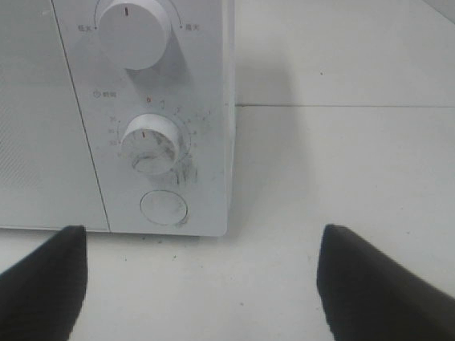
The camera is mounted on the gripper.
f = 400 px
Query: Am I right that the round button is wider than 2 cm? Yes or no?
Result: Yes
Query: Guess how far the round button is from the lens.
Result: Maybe 29.7 cm.
